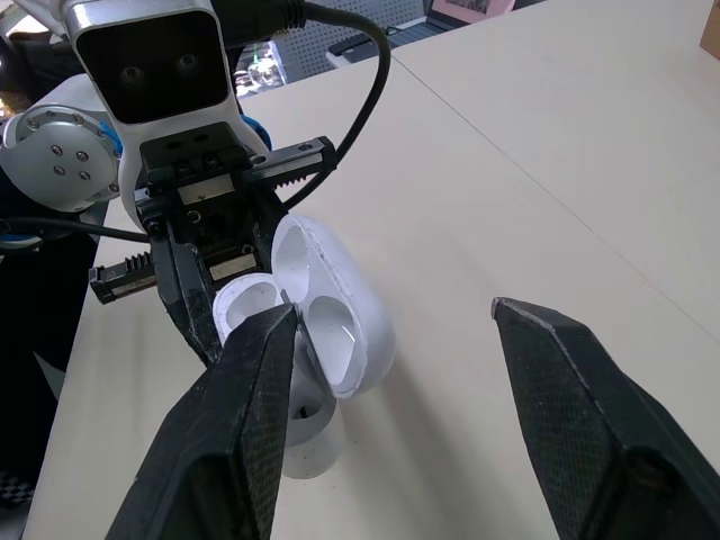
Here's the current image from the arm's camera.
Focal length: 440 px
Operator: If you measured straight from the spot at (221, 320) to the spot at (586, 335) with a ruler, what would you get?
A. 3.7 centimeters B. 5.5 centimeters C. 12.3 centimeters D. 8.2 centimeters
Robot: D.
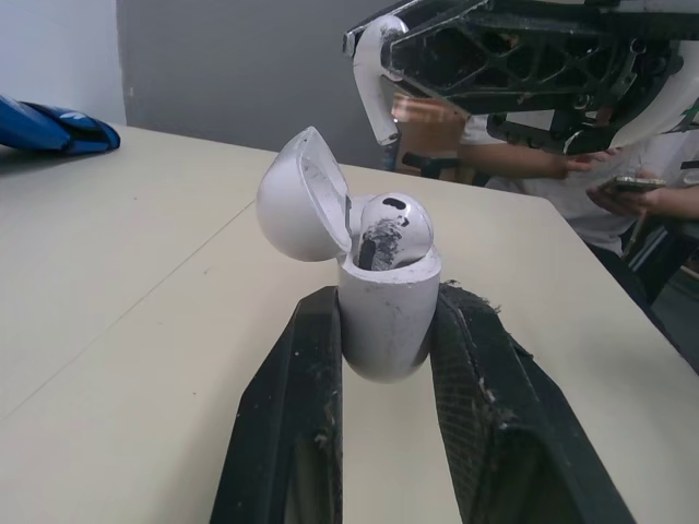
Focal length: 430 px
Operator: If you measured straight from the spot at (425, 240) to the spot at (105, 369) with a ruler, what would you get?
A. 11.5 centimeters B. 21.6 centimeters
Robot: B.
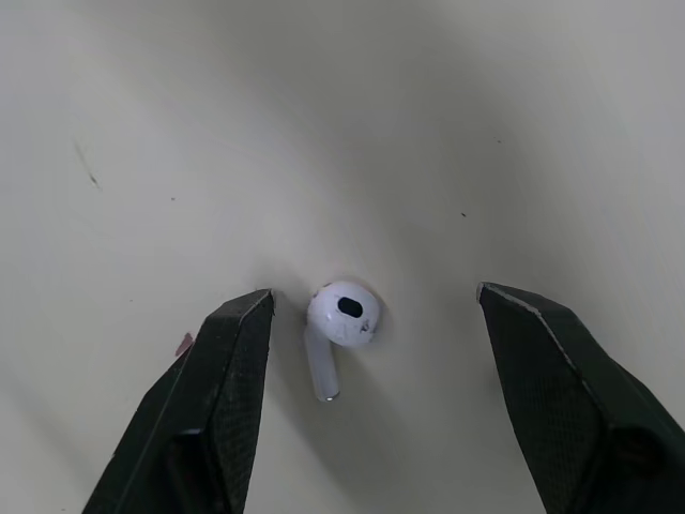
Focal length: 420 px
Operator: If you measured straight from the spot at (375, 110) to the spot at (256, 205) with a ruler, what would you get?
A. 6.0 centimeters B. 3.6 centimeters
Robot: B.
